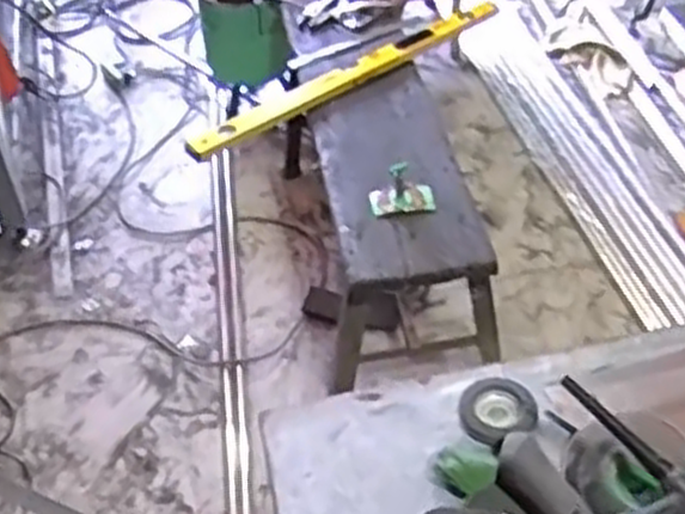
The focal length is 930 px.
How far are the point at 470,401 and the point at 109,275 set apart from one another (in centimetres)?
161.1

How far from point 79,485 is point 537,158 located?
4.598 ft

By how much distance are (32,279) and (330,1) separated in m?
0.98

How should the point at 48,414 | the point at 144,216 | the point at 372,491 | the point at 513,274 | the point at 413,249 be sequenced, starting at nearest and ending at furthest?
the point at 372,491, the point at 413,249, the point at 48,414, the point at 513,274, the point at 144,216

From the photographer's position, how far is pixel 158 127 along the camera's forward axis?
8.872 ft

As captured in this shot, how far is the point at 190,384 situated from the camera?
6.362 feet

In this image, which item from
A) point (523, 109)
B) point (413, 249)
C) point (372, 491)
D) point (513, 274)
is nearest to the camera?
point (372, 491)

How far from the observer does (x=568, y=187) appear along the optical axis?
233.7 cm

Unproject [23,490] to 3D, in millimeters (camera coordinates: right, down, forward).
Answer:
(-609, 446, 1768)

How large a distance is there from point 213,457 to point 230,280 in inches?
19.71

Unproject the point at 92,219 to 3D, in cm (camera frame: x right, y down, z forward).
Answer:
(-64.6, -9.7, 239.7)

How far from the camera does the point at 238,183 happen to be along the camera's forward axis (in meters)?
2.46

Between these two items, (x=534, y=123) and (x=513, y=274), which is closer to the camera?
(x=513, y=274)

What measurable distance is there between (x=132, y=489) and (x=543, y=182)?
1284 mm

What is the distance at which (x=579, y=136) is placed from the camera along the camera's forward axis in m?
2.52

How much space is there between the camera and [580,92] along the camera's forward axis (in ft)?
8.86

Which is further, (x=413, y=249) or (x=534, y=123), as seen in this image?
(x=534, y=123)

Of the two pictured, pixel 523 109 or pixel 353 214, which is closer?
pixel 353 214

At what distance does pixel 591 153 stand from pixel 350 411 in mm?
1864

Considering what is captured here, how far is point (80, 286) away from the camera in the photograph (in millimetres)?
2180

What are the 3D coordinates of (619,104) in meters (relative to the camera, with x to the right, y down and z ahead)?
(0.791, -0.435, 2.648)

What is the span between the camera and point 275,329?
6.746 ft

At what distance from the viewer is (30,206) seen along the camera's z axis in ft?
7.78
